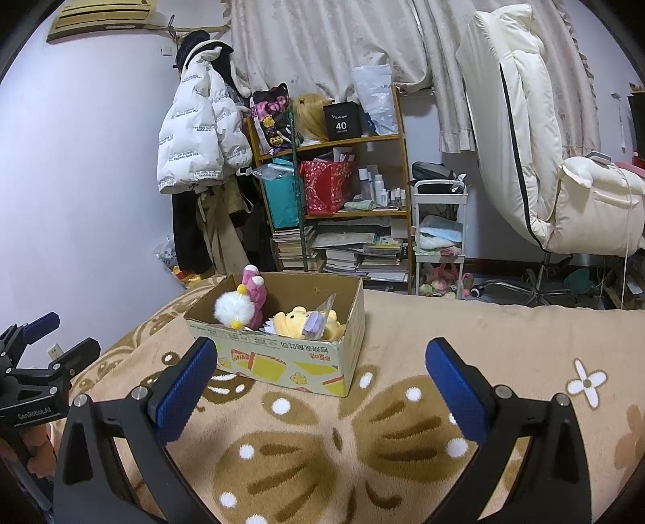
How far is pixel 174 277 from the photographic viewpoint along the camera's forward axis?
129.4 centimetres

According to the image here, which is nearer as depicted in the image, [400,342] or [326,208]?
[400,342]

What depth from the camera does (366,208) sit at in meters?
1.052

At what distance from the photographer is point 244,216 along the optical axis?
1310mm

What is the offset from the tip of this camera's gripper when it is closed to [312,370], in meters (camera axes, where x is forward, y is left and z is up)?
(0.159, 0.012, -0.090)

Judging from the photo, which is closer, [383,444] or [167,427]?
[167,427]

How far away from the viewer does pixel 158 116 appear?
1046mm

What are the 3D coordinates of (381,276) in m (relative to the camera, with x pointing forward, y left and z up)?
(1.166, -0.284, -0.042)

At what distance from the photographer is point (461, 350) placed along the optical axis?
0.329 meters

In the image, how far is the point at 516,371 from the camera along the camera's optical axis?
257 millimetres

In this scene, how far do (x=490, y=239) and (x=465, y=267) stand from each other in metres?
0.222

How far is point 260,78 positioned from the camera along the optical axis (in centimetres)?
104.9

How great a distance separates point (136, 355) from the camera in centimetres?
40.6

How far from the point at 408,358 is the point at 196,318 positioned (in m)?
0.335

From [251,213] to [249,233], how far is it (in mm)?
111

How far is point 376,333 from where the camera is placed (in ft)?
1.347

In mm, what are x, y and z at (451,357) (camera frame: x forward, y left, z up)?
(84, -51, -36)

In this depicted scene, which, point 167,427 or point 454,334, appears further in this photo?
point 454,334

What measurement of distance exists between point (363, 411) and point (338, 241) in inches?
37.96

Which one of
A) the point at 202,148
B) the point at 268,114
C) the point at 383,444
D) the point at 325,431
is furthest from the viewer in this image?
the point at 268,114

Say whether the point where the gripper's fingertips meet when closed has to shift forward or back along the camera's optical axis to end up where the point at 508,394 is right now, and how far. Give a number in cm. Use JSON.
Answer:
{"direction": "back", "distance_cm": 7.2}

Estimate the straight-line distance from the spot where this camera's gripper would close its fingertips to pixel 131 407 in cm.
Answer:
9.9

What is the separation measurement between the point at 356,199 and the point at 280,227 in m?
0.394

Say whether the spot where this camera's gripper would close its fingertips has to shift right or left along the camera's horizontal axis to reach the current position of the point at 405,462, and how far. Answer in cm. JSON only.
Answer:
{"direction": "right", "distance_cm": 9.2}

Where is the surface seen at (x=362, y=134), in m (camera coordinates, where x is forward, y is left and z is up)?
(0.966, -0.179, 0.582)

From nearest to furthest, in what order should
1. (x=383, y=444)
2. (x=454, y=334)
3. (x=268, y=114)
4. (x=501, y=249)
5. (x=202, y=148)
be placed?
(x=383, y=444), (x=454, y=334), (x=202, y=148), (x=268, y=114), (x=501, y=249)

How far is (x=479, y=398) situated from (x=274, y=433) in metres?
0.291
